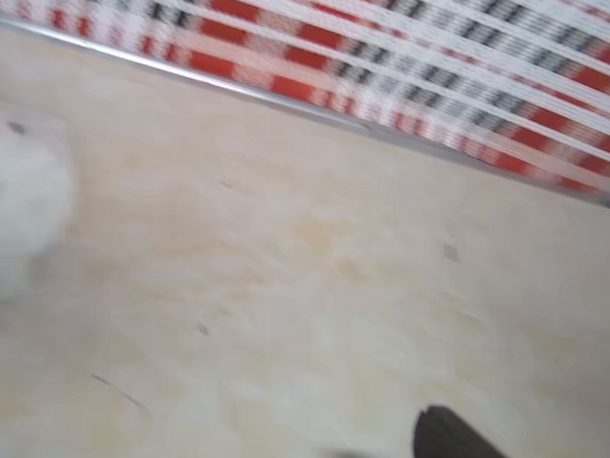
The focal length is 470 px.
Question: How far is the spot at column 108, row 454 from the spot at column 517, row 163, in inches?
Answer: I get 27.5 inches.

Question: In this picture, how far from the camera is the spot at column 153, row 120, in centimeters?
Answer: It's roughly 45.0 centimeters from the lens.

